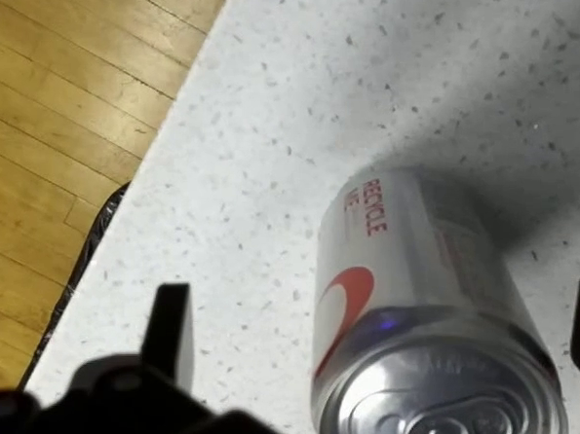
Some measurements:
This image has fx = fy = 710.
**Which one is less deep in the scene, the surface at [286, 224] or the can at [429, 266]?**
the can at [429, 266]

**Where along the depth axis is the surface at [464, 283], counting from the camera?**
0.166 m

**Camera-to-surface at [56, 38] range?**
1.108 m

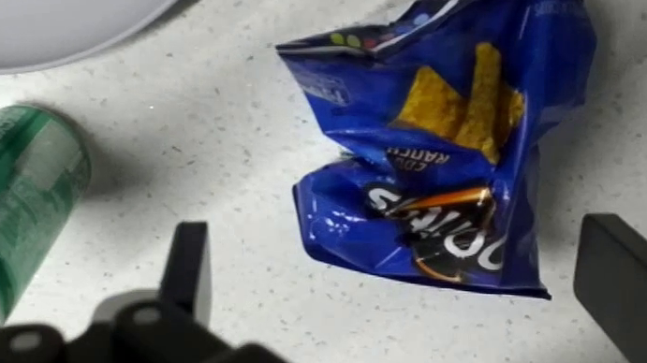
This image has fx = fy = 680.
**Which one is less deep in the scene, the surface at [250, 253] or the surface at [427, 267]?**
the surface at [427, 267]

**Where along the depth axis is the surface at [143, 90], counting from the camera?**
0.295 m

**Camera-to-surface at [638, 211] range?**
0.314 m

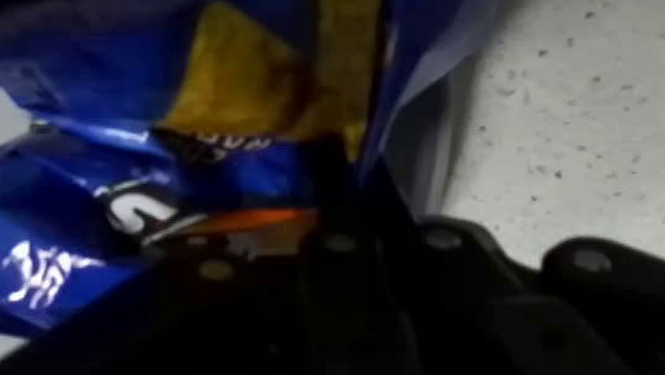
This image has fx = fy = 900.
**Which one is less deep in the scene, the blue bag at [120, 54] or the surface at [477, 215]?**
the blue bag at [120, 54]

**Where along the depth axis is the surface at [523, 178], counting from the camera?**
0.241 m

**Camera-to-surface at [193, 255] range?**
0.125 m

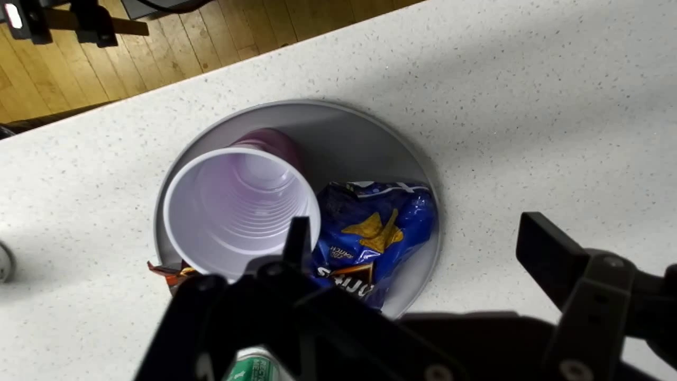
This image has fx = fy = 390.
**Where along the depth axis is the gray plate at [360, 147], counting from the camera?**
0.341 m

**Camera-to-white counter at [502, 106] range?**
0.344 m

